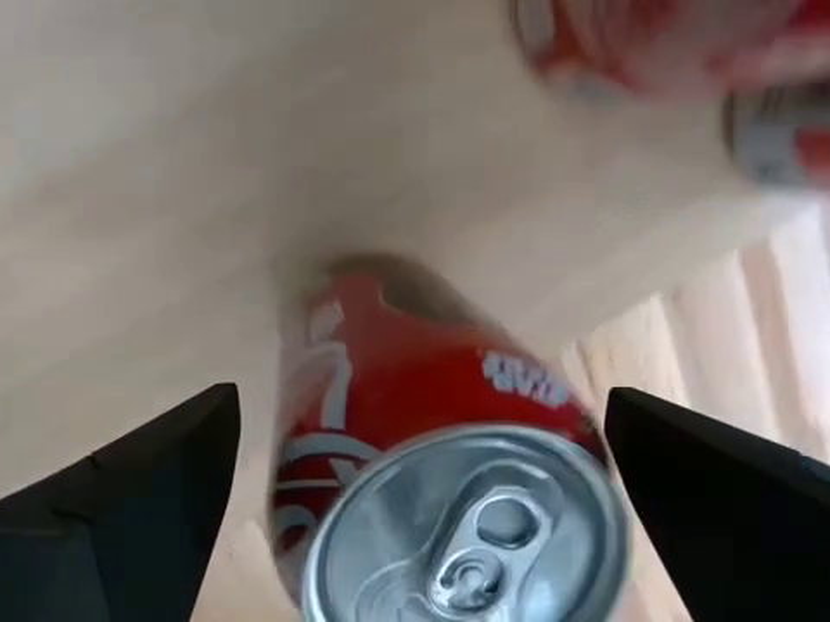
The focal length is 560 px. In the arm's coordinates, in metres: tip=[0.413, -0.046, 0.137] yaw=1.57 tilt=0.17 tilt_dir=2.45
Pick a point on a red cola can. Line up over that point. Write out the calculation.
Red cola can: pixel (436, 467)
Where the gripper would land: (438, 406)
Gap right in the image ≈ -0.006 m
Gap up in the image ≈ 0.003 m
Image right, in the arm's axes = (cos(yaw), sin(yaw)) = (cos(1.57), sin(1.57)) = (0.001, 1.000)
Image up, in the arm's axes = (-sin(yaw), cos(yaw)) = (-1.000, 0.001)
Move = gap right × image right + gap up × image up = -0.006 × (0.001, 1.000) + 0.003 × (-1.000, 0.001) = (-0.003, -0.006) m
Goal = tip + move = (0.413, -0.046) + (-0.003, -0.006) = (0.410, -0.052) m
Length of the move = √((-0.003)² + (-0.006)²) = 0.007 m
Lined up before moving (within 0.02 m)? 0.007 < 0.02, so yes
